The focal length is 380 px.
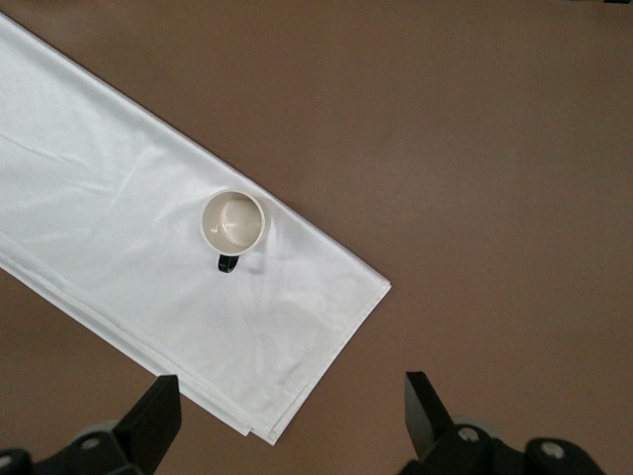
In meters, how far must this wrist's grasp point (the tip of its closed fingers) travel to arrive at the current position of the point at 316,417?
0.526

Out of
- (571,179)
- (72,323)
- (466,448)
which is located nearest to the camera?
(466,448)

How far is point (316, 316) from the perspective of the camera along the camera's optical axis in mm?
623

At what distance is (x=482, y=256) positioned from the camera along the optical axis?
24.06 inches

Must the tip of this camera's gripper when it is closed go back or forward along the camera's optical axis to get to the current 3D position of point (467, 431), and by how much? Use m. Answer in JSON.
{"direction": "back", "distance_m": 0.059}

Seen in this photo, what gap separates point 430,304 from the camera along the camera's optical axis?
61.7 centimetres

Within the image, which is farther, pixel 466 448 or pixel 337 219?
pixel 337 219

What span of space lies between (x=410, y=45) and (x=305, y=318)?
467 mm

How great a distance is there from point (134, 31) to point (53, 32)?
0.133 metres

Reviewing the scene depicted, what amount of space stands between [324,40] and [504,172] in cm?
35.5

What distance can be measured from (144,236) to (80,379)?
270 millimetres

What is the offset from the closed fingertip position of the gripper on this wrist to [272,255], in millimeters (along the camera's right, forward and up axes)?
(-64, 457, 33)

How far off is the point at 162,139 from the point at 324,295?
1.197ft

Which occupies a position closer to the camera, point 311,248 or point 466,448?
point 466,448

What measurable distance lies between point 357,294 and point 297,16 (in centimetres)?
45.5

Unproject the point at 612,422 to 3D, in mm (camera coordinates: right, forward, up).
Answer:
(475, 614, -296)

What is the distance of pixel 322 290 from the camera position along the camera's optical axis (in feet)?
2.033

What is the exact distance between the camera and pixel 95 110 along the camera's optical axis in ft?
2.038

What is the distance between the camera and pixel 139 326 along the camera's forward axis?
2.084 feet

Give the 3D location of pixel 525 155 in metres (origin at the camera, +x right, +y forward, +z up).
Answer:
(0.327, 0.602, 0.132)

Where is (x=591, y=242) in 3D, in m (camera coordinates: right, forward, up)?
(0.434, 0.603, -0.006)

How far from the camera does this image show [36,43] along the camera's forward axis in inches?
24.21

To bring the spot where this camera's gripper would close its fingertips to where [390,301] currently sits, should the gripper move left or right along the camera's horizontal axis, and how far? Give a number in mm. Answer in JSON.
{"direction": "right", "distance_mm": 126}

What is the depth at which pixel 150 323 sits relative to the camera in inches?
24.99

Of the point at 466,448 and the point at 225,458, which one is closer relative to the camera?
the point at 466,448

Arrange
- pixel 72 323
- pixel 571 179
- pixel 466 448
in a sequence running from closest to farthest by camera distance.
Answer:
pixel 466 448, pixel 571 179, pixel 72 323

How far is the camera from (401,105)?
0.606m
